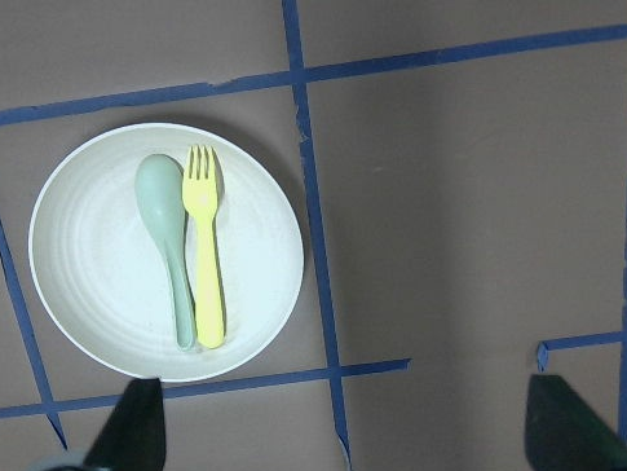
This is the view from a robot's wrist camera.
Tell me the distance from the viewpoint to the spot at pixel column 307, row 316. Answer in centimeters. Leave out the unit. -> 48.3
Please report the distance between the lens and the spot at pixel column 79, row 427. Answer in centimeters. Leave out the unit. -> 50.4
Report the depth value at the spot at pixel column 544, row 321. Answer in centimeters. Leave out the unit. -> 49.0
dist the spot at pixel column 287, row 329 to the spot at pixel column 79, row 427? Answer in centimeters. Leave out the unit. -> 19.8
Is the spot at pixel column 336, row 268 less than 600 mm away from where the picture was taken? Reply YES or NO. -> YES
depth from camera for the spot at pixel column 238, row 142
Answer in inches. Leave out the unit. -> 17.4
